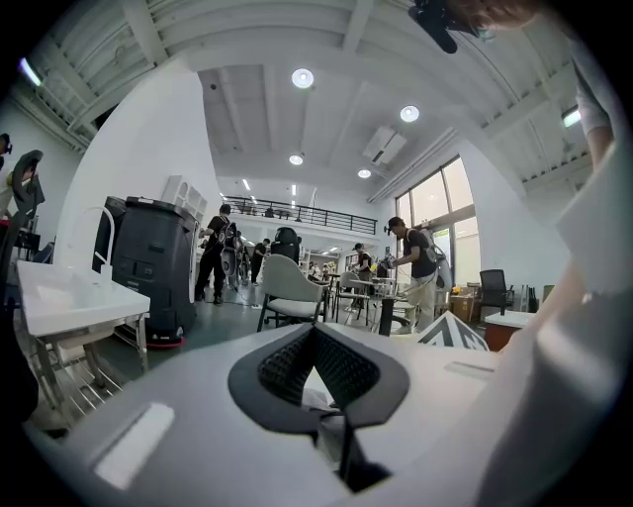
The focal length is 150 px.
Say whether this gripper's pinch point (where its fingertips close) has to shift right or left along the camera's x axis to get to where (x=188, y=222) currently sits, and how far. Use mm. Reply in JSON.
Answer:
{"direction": "left", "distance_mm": 935}

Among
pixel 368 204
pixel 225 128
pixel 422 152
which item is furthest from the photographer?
pixel 368 204

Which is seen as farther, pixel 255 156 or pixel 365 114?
pixel 255 156

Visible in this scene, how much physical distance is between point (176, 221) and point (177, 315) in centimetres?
67.3

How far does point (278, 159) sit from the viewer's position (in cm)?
624.8

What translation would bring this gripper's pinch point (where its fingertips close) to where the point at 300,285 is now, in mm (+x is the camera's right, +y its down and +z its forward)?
(-71, 172, 800)

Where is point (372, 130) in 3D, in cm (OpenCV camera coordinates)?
(221.3, -425.6, 425.1)

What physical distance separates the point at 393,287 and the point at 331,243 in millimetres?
3268

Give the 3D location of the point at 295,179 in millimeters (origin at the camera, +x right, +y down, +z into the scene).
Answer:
(-692, -3219, 6485)

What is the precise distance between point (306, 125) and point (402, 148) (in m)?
3.701

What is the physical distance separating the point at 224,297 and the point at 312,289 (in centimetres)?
233.4

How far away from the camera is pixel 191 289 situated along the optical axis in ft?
3.606

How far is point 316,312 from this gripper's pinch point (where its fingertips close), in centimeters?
91.3

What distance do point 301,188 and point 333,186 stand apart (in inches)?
62.00

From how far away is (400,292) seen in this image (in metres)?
5.270

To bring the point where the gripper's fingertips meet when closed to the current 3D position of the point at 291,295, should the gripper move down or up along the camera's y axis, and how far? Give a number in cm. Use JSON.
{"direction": "down", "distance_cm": 23.8}

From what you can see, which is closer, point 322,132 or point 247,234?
point 322,132

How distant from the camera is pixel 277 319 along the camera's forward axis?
128.7 cm

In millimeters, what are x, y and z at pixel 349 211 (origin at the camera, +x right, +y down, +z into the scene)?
(1916, -1862, 7015)

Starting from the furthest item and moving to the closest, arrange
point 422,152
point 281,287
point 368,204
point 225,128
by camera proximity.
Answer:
point 368,204 > point 225,128 > point 422,152 > point 281,287

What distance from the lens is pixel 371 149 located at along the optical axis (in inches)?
176.60

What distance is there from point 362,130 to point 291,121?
2691 mm

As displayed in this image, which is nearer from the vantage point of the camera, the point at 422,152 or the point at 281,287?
the point at 281,287

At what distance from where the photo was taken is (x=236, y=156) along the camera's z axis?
5.997 meters

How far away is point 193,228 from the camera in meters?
1.056

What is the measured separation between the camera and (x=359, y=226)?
6.990 m

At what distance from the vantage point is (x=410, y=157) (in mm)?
4322
